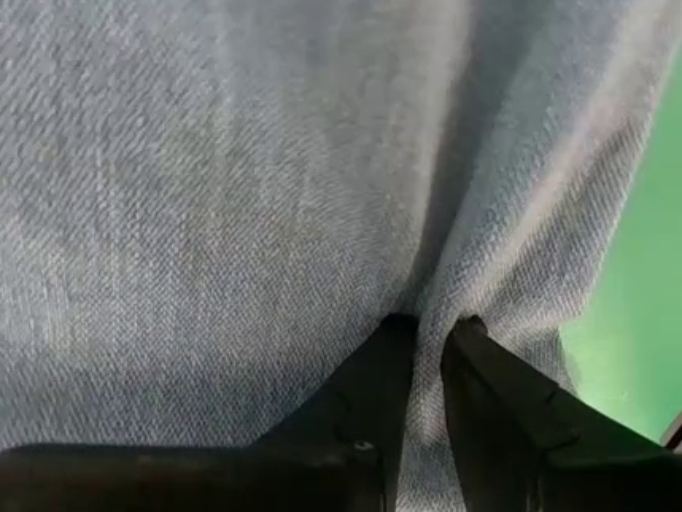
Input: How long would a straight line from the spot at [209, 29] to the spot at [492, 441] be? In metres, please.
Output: 0.072 metres.
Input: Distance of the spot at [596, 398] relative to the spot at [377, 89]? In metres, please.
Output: 0.113 metres.
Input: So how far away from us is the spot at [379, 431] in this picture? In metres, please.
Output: 0.061 metres.
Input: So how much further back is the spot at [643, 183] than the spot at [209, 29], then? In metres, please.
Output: 0.029 metres.
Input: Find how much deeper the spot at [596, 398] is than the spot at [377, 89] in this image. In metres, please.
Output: 0.060 metres.
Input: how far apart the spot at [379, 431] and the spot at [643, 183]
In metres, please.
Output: 0.083 metres.
